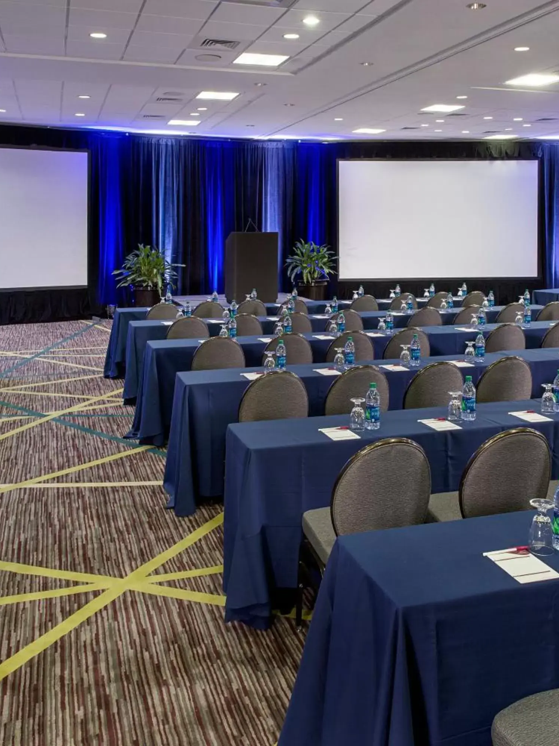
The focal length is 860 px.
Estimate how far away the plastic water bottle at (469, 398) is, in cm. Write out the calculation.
Endpoints: (469, 375), (468, 421)
Real size ≈ 24.1 cm
Size in the image = √((469 - 468)² + (421 - 375)²) = 46 px
Distance = focal length · real size / size in the image = 860 · 24.1 / 46 = 450.6 cm
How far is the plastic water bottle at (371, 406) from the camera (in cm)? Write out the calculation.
Endpoints: (372, 382), (372, 430)
Real size ≈ 24.2 cm
Size in the image = 430 - 382 = 48 px
Distance = focal length · real size / size in the image = 860 · 24.2 / 48 = 433.6 cm
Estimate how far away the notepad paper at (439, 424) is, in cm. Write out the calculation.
Endpoints: (418, 421), (460, 426)
Real size ≈ 21.8 cm
Size in the image = √((460 - 418)² + (426 - 421)²) = 42 px
Distance = focal length · real size / size in the image = 860 · 21.8 / 42 = 446.4 cm
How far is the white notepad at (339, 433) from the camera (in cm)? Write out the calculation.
Endpoints: (318, 429), (359, 438)
Real size ≈ 20.3 cm
Size in the image = √((359 - 318)² + (438 - 429)²) = 42 px
Distance = focal length · real size / size in the image = 860 · 20.3 / 42 = 415.7 cm
